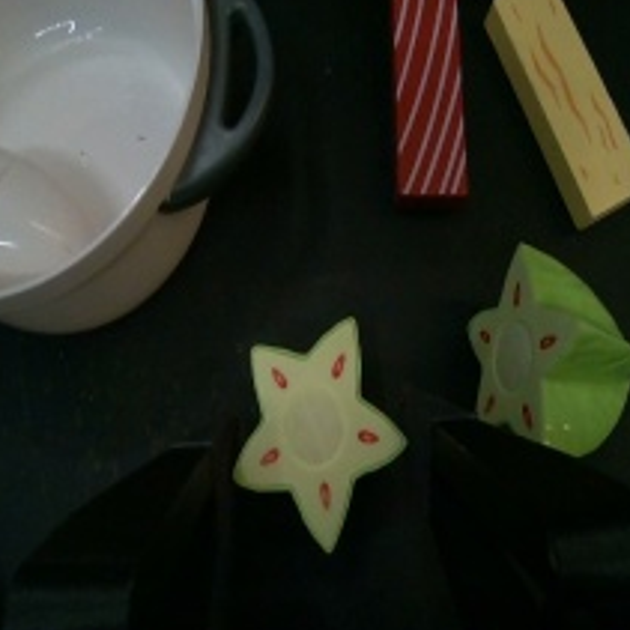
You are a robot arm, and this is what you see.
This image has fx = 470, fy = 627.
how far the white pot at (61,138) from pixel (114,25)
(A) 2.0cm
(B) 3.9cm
B

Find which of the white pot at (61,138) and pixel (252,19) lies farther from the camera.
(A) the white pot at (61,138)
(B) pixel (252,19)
A

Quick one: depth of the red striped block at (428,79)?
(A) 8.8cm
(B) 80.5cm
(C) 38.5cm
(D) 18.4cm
D

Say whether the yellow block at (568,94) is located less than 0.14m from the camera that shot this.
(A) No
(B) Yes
A

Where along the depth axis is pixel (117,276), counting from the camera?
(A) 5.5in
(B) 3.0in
A

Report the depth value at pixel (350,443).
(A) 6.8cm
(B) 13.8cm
B

